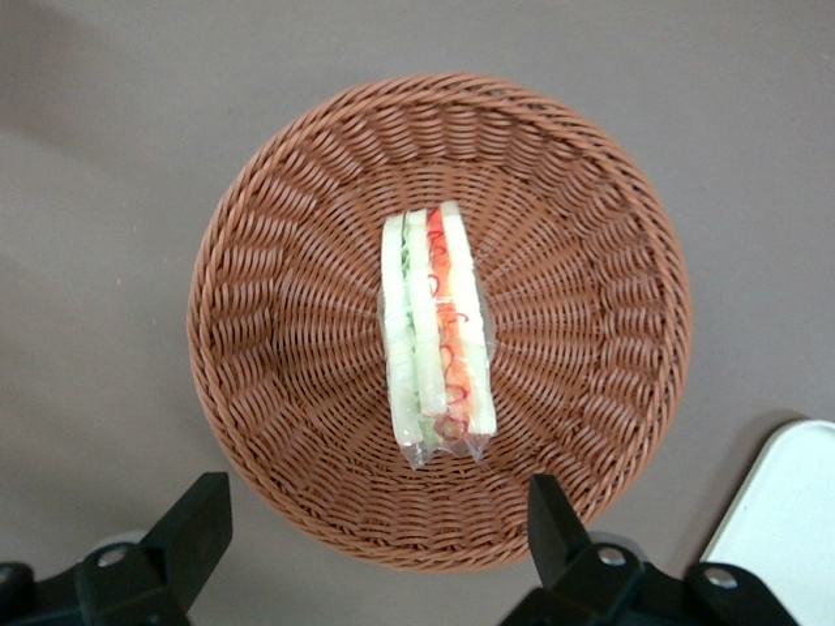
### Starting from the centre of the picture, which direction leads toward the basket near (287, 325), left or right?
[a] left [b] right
a

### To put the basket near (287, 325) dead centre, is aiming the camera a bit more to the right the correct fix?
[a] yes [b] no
b

